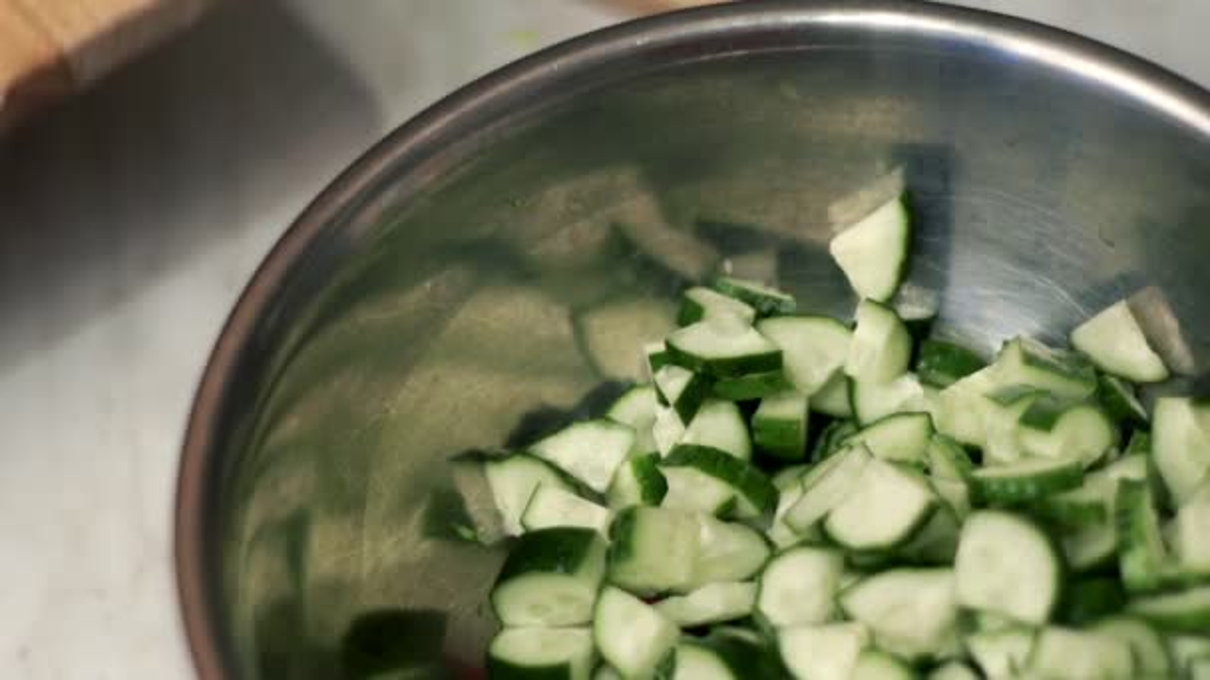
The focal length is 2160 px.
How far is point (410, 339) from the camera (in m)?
0.52
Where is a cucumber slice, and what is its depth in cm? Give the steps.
Pixel: (906, 609)
Opposite edges: (840, 597), (956, 621)
Span in pixels = √((956 - 840)² + (621 - 597)²) = 118 px
True span ≈ 2.6 cm
Distance from the camera = focal length × true span / span in pixels = 2160 × 2.6 / 118 = 47.6 cm
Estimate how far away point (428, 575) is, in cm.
52.7
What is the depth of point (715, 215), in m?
0.55
